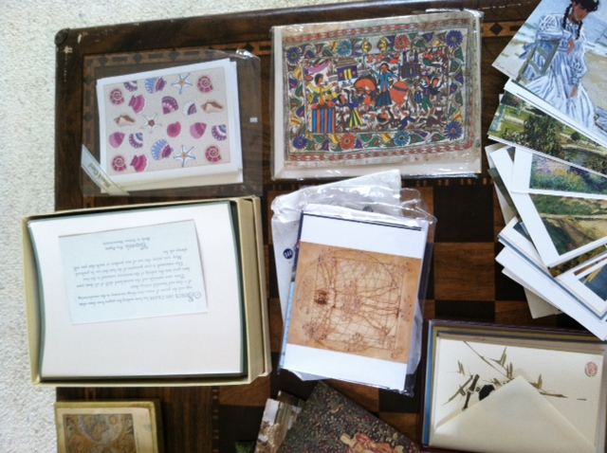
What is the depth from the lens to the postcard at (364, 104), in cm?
54.2
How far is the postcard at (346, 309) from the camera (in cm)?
53.8
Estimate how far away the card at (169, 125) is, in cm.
58.1
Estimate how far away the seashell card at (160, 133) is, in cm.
58.1
